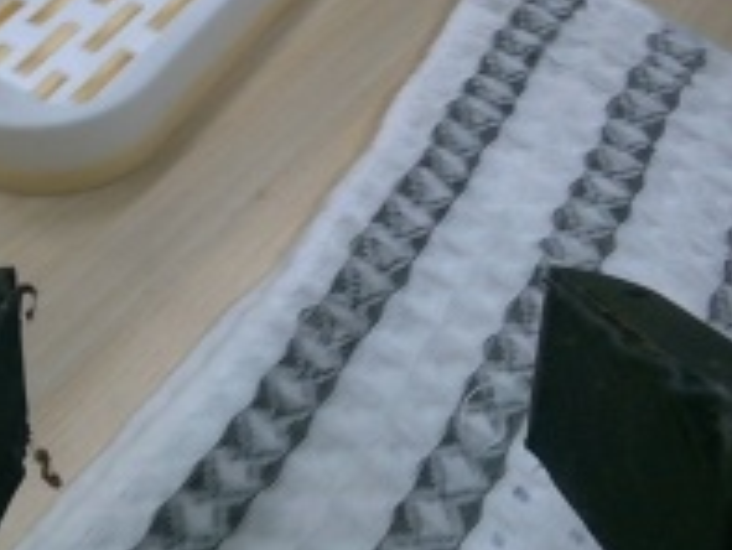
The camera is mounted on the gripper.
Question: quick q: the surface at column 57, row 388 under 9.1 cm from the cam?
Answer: no

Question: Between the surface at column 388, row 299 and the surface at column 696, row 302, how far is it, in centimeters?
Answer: Somewhere around 6.8 cm.

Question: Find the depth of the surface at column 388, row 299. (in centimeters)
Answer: Approximately 18.2 cm.

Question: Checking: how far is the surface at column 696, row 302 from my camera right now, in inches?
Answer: Approximately 7.6 in.

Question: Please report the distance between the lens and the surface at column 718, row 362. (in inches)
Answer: Roughly 3.2 in.

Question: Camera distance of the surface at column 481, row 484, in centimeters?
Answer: It's 16.3 cm away.

